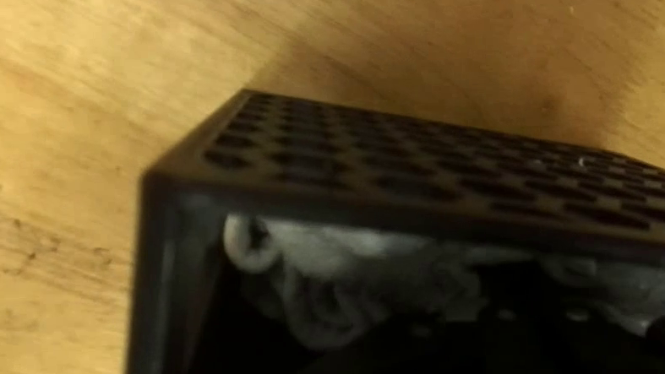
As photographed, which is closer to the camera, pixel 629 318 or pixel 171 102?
pixel 629 318

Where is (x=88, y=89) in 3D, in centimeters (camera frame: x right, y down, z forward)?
(-7.6, -3.0, 20.5)

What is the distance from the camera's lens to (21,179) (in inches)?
8.28

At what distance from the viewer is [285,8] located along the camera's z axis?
7.93 inches

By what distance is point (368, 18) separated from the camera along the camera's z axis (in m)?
0.203

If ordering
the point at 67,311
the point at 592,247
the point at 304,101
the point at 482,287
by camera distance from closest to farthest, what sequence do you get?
the point at 592,247, the point at 482,287, the point at 304,101, the point at 67,311

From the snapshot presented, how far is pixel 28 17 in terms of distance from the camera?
0.199m

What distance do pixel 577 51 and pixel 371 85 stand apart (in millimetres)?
73

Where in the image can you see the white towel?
(341,260)

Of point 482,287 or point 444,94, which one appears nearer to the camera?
point 482,287

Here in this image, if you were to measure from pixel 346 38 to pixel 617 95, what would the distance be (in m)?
0.099

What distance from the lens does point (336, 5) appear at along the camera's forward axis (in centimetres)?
20.2

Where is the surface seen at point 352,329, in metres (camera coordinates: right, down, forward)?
(0.006, 0.042, 0.179)

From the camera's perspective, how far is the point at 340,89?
0.208 m

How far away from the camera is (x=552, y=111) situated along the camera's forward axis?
0.214m

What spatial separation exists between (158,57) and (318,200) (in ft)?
0.459

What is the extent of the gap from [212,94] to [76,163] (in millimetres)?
49

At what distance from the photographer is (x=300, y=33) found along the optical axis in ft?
0.667
